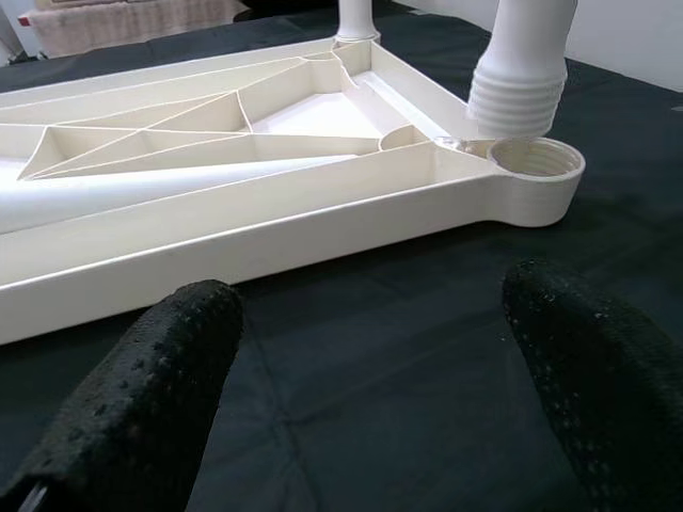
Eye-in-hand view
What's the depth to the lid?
This photo doesn't show any lid.
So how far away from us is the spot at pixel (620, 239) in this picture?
0.240m.
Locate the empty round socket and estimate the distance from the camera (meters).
(536, 162), 0.268m
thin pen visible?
no
